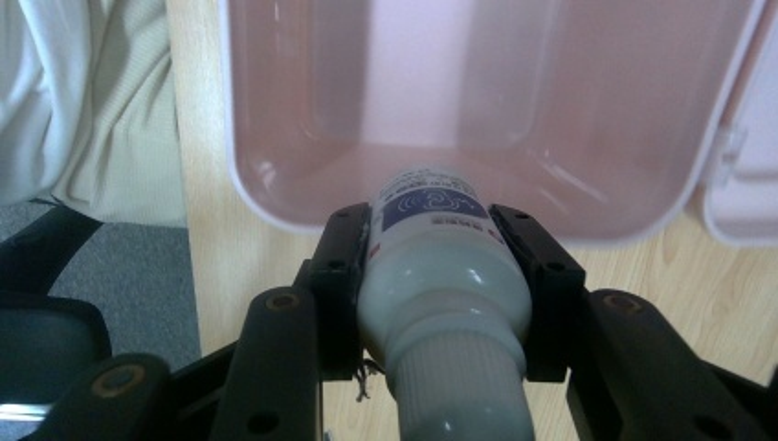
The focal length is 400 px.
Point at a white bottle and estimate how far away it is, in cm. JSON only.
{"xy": [441, 304], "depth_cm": 6.5}
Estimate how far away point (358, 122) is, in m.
0.24
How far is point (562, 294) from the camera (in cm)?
7.4
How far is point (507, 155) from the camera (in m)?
0.25
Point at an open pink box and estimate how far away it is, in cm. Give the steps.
Position in the image: (266, 195)
Endpoints: (233, 122), (718, 122)
Apparent size = 718 - 233 = 485 px
True size ≈ 15.4 cm
Depth = focal length * true size / apparent size = 400 * 15.4 / 485 = 12.7 cm
